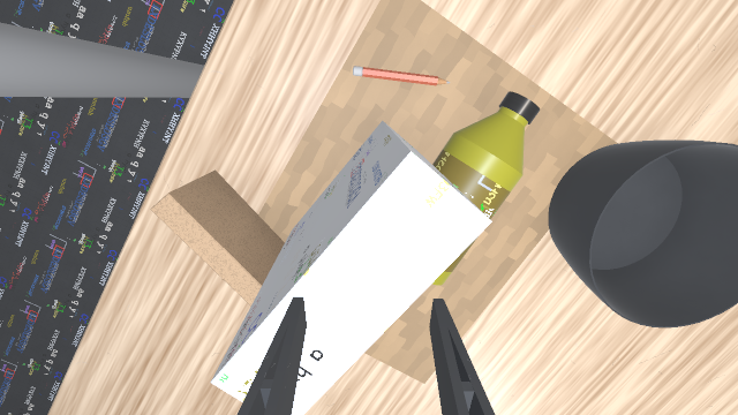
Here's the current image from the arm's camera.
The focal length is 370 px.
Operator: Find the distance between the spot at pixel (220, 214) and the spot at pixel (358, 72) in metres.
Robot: 0.170 m.
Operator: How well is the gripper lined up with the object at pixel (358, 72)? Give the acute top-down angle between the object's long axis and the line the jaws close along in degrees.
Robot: 6°.
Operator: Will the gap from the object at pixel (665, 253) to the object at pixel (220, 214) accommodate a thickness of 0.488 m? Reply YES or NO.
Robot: NO.
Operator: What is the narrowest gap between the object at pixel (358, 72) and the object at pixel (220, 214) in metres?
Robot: 0.157 m.
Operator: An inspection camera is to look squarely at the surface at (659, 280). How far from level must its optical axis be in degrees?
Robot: 8°.
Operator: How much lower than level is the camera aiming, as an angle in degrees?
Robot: 73°.
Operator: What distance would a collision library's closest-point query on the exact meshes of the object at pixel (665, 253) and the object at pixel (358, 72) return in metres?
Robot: 0.143 m.
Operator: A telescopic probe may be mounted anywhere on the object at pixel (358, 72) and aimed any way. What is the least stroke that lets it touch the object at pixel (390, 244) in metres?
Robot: 0.036 m.
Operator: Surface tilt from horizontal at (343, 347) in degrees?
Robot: 0°.
